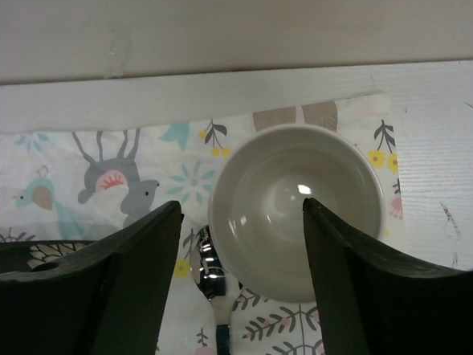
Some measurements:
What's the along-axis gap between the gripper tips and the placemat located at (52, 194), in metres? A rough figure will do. around 0.08 m
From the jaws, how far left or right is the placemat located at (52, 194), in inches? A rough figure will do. left by 7 in
